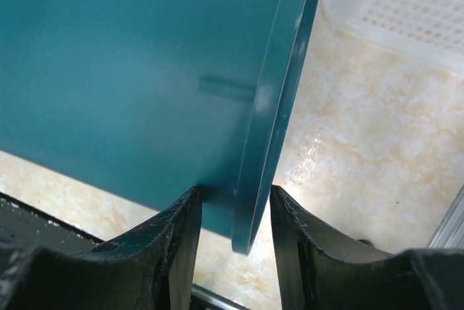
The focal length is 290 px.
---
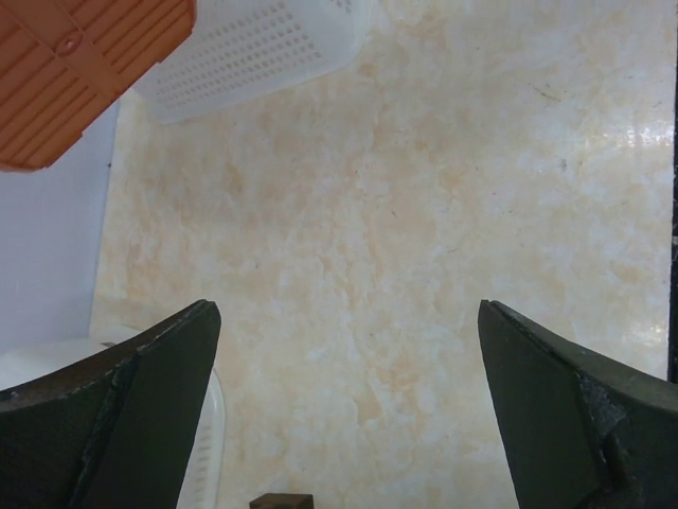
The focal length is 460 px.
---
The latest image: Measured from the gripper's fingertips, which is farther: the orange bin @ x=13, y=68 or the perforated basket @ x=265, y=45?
The perforated basket.
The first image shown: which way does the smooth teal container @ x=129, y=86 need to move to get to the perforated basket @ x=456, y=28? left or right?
Right.
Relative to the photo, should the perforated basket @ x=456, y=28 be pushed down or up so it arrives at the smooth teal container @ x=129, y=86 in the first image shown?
Down.
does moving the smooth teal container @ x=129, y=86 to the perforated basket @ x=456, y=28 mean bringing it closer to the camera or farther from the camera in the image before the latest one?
Farther.
